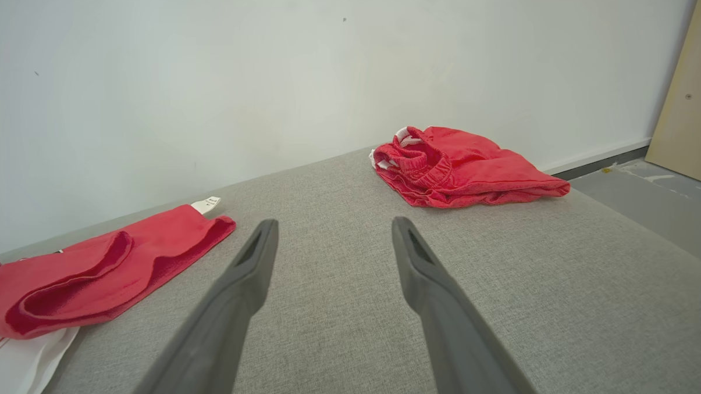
Measured from the camera, pixel [119, 97] is 53.7 centimetres away.
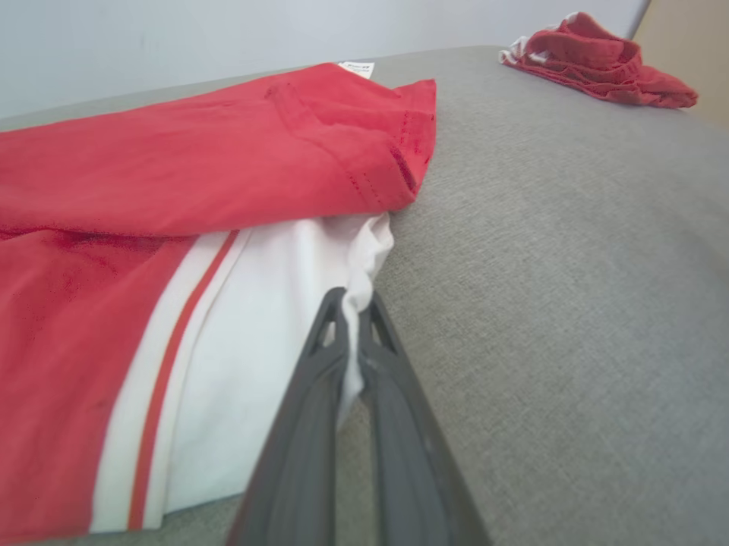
Measured from the camera, pixel [698, 322] is 18.7 centimetres away.
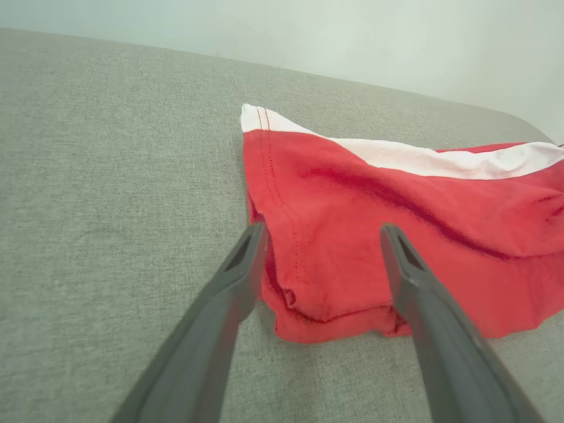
Measured from the camera, pixel [7, 89] is 20.3 centimetres away.
